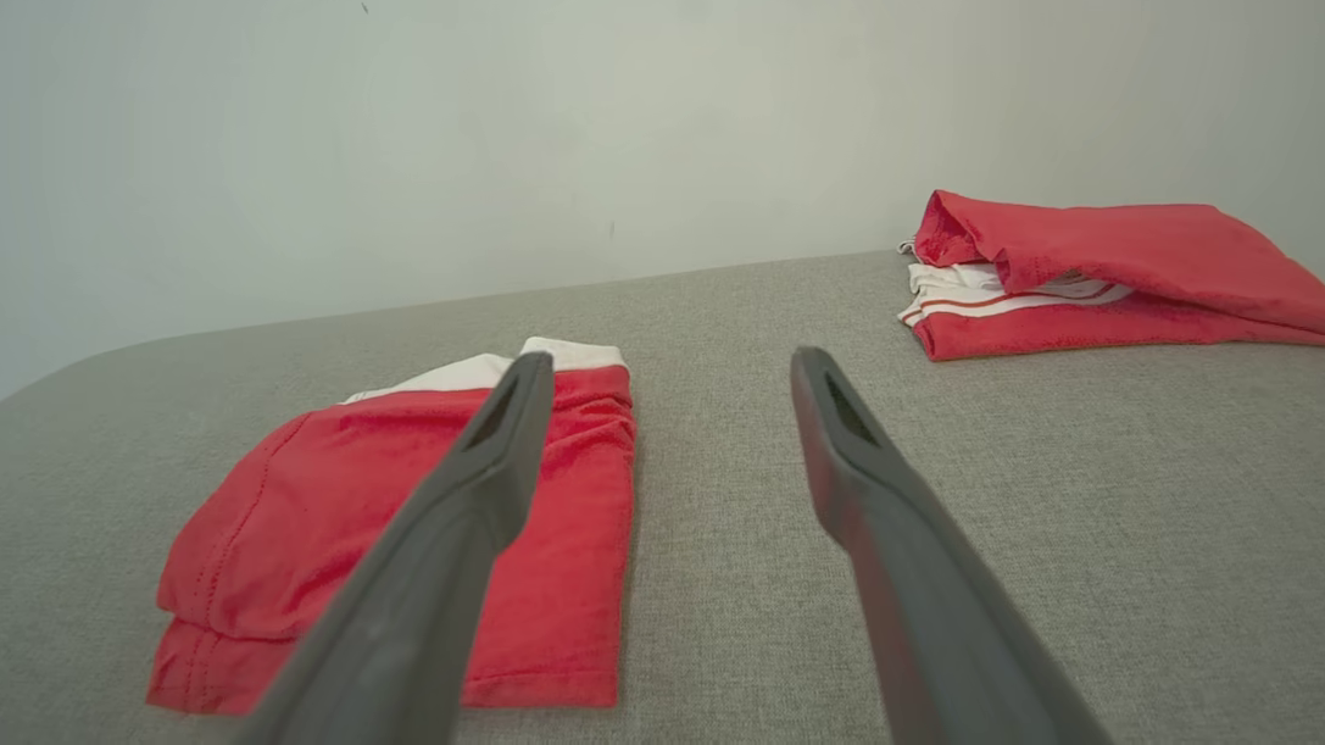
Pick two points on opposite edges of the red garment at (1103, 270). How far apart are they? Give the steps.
True size ≈ 21.8 cm
Endpoints: (912, 276), (1298, 265)
Apparent size = sqrt((1298 - 912)^2 + (276 - 265)^2) = 386 px
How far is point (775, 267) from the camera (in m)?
0.477
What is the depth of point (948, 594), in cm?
6.4
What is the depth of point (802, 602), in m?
0.211
